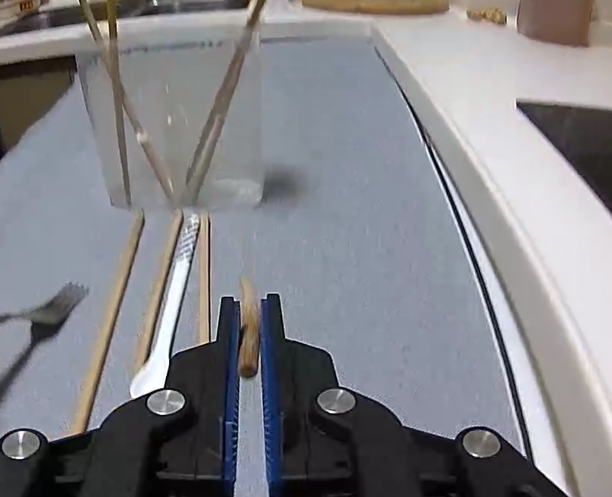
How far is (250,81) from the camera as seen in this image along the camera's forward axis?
0.342 metres

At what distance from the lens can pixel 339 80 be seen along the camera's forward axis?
0.629m

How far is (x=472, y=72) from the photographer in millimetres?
542

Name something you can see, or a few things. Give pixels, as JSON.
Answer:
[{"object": "thin wooden chopstick", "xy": [248, 329]}]

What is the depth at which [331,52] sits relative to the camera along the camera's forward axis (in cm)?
72.4

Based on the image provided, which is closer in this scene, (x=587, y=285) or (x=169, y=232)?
(x=587, y=285)

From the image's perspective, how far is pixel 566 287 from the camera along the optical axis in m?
0.247

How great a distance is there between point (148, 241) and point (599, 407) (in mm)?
334

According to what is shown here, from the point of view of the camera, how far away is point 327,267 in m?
0.343

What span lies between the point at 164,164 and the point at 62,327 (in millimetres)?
164

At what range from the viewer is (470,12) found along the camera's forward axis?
819mm

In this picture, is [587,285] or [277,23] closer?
[587,285]

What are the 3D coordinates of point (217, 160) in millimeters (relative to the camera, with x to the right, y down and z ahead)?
(-73, -74, 381)

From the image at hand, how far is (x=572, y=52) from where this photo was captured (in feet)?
2.219

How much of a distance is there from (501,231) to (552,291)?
0.076 meters

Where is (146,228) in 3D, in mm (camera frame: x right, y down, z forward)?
(-133, -15, 377)

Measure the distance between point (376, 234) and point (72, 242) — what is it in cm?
25.2

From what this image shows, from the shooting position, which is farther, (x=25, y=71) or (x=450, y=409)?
(x=25, y=71)
